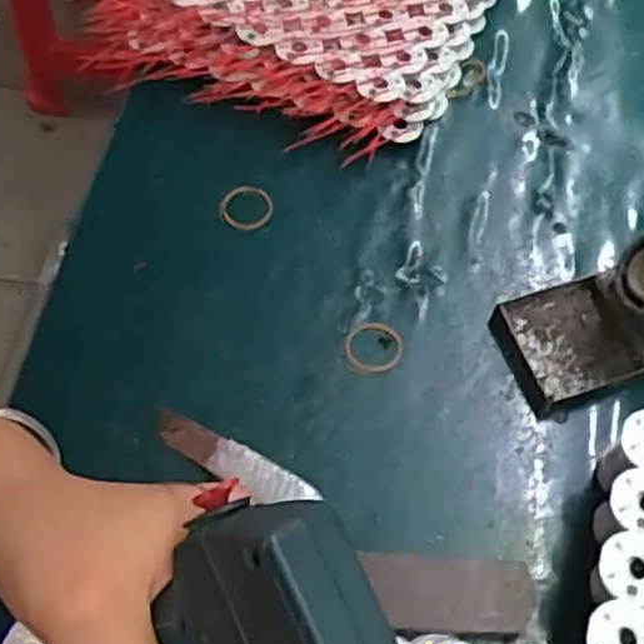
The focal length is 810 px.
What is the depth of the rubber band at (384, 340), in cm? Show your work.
Opposite edges: (343, 348), (403, 348)
Physical size ~ 3.5 cm
Apparent size = 403 - 343 = 60 px
Depth = focal length * physical size / apparent size = 810 * 3.5 / 60 = 47.2 cm
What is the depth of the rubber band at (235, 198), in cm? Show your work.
Opposite edges: (218, 209), (274, 209)
Physical size ~ 3.5 cm
Apparent size = 274 - 218 = 56 px
Depth = focal length * physical size / apparent size = 810 * 3.5 / 56 = 50.6 cm
